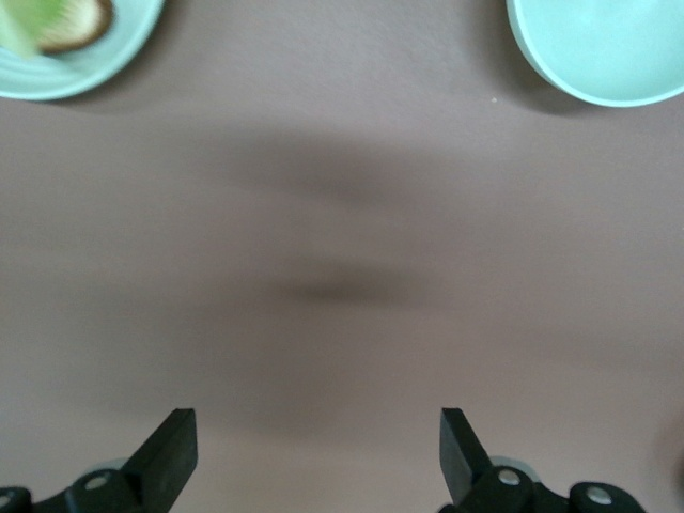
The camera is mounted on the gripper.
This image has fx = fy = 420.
**Question:** Has point 241,338 got more than 10 cm of space between it and the camera?
**Answer:** yes

**Question:** Depth reading at point 436,447? Use centimetres.
**Answer:** ~37.9 cm

**Question:** Depth reading at point 404,26? Use centimetres.
**Answer:** ~25.6 cm

**Question:** Give me the range from the camera to point 470,253. Use centimetres.
**Answer:** ~31.1 cm

**Question:** Estimate the camera's range to point 511,235. Use centimetres.
**Answer:** ~30.5 cm

**Question:** Can you tell how far point 637,296 is from the camera? Use centimetres.
**Answer:** ~32.2 cm

**Question:** Point 405,301 is how far from the camera? Use centimetres.
**Answer:** ~32.5 cm

